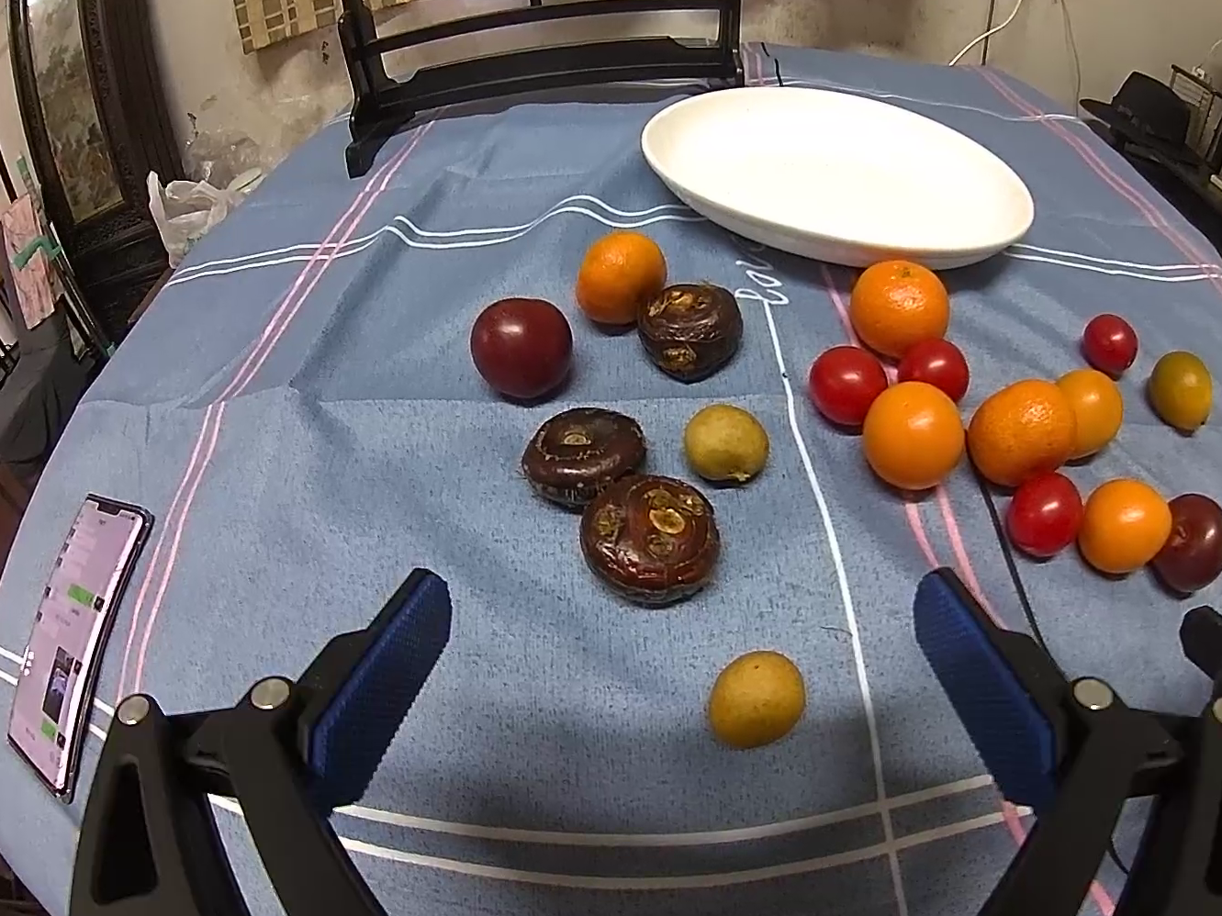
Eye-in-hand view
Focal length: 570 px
**Question:** How wide is the red fruit at pixel (522, 338) from the gripper's point of view? In metres, please.
**Answer:** Something like 0.04 metres.

**Question:** how far between the yellow fruit at pixel (757, 698) and the white plate at pixel (828, 175)
In metres, please.
**Answer:** The distance is about 0.33 metres.

**Question:** Could you check which is nearer to the camera, the yellow fruit at pixel (757, 698) or the red fruit at pixel (522, 338)?
**Answer:** That would be the yellow fruit.

**Question:** Depth to the white plate at pixel (828, 175), please. In metres, please.
**Answer:** 0.35 metres.

